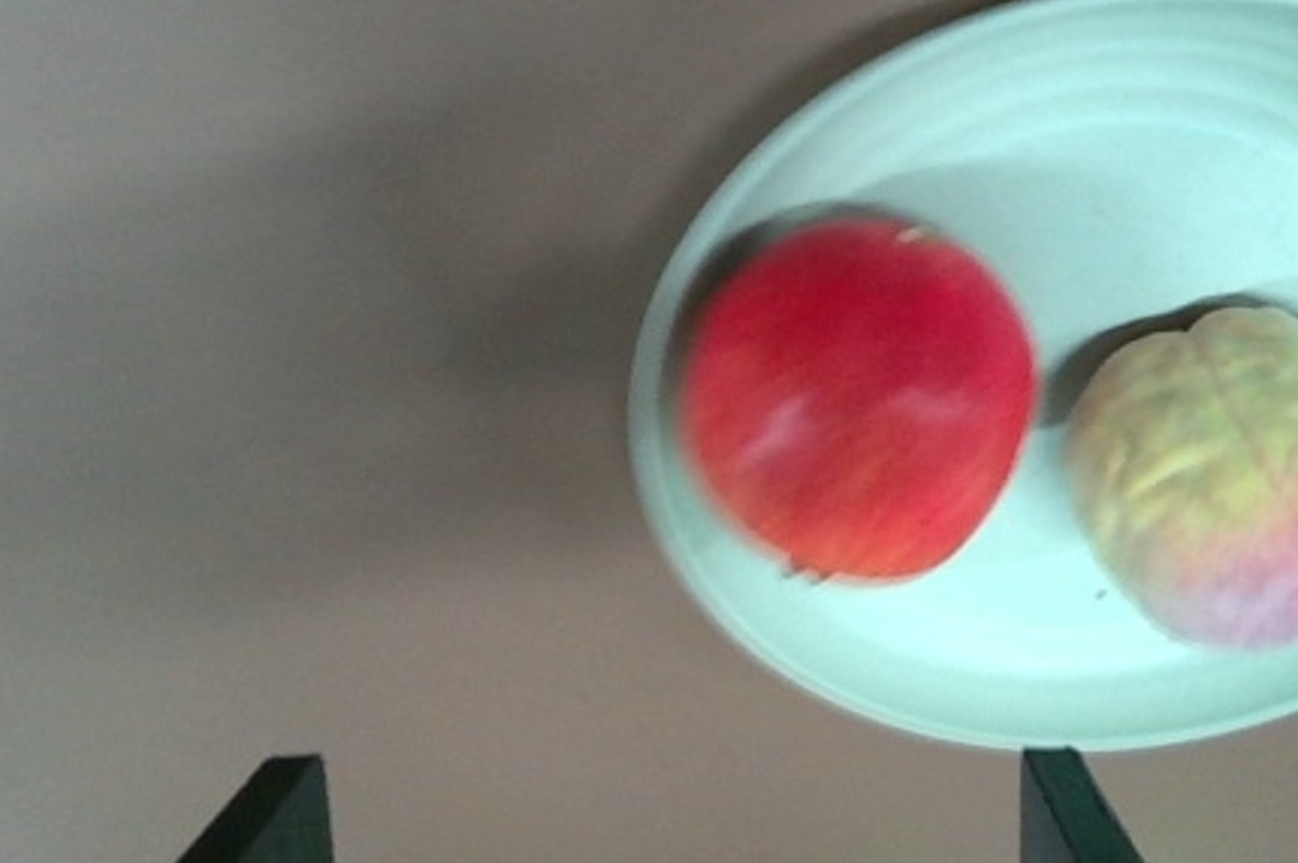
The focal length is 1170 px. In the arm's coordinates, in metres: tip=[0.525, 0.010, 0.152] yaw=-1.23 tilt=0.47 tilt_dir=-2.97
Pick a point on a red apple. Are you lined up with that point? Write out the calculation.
Red apple: pixel (855, 387)
Spot straight below the gripper: (730, 413)
Error right in the image ~ 0.024 m
Error up in the image ~ 0.012 m
Image right, in the arm's axes = (cos(yaw), sin(yaw)) = (cos(-1.23), sin(-1.23)) = (0.334, -0.942)
Image up, in the arm's axes = (-sin(yaw), cos(yaw)) = (0.942, 0.334)
Move = error right * image right + error up * image up = 0.024 * (0.334, -0.942) + 0.012 * (0.942, 0.334) = (0.019, -0.019) m
New position = tip + move = (0.525, 0.010) + (0.019, -0.019) = (0.544, -0.009) m
Distance to move = sqrt(0.019**2 + (-0.019)**2) = 0.027 m
Lined up (within 0.02 m)? 0.027 >= 0.02, so no
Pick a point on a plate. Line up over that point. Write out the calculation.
Plate: pixel (1145, 146)
Spot straight below the gripper: (730, 413)
Error right in the image ~ 0.088 m
Error up in the image ~ 0.035 m
Image right, in the arm's axes = (cos(yaw), sin(yaw)) = (cos(-1.23), sin(-1.23)) = (0.334, -0.942)
Image up, in the arm's axes = (-sin(yaw), cos(yaw)) = (0.942, 0.334)
Move = error right * image right + error up * image up = 0.088 * (0.334, -0.942) + 0.035 * (0.942, 0.334) = (0.062, -0.071) m
New position = tip + move = (0.525, 0.010) + (0.062, -0.071) = (0.587, -0.061) m
Distance to move = sqrt(0.062**2 + (-0.071)**2) = 0.094 m
Already lined up (within 0.02 m)? 0.094 >= 0.02, so no
